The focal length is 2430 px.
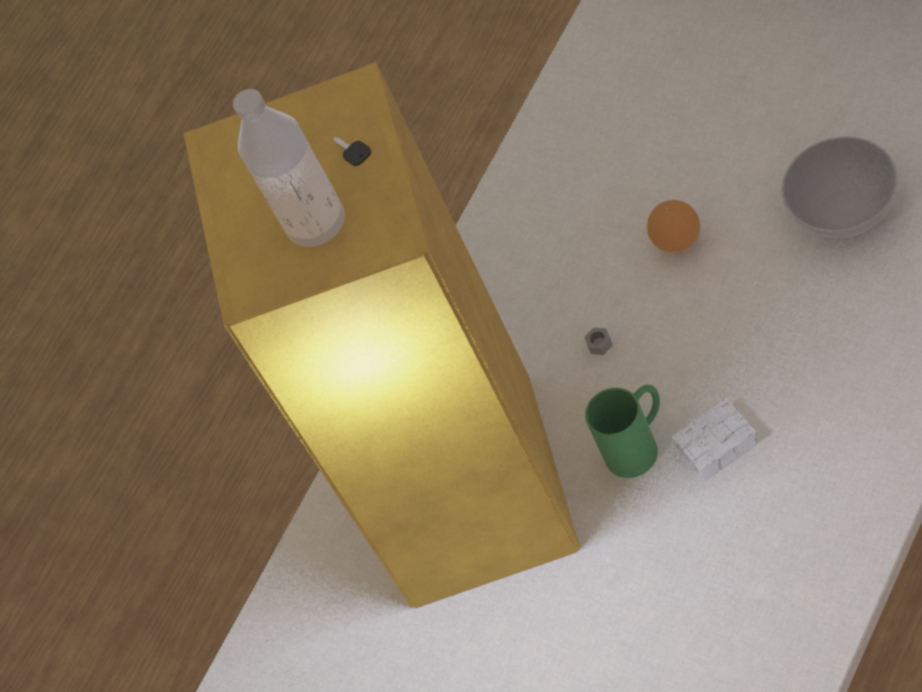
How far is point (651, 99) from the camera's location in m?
3.474

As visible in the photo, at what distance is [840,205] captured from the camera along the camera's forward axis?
10.772ft

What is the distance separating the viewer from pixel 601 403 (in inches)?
122.75

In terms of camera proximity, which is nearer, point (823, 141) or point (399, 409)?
point (399, 409)

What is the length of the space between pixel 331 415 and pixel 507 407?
21.3cm

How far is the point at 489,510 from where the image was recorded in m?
2.989

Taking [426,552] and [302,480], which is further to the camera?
[302,480]

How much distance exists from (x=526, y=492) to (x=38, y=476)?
152.5 cm

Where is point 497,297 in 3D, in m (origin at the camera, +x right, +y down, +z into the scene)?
(0.051, -0.067, 3.364)

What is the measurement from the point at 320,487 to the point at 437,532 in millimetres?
324

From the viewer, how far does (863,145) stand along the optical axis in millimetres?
3270

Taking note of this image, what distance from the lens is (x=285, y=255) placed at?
2.609 metres

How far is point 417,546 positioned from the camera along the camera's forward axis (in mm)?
3018

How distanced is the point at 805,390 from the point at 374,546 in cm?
60.5

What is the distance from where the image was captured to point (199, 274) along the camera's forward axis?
4399 millimetres

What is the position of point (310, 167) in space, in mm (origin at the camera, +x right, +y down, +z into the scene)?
(-157, -186, 2522)

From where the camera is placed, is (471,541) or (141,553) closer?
(471,541)
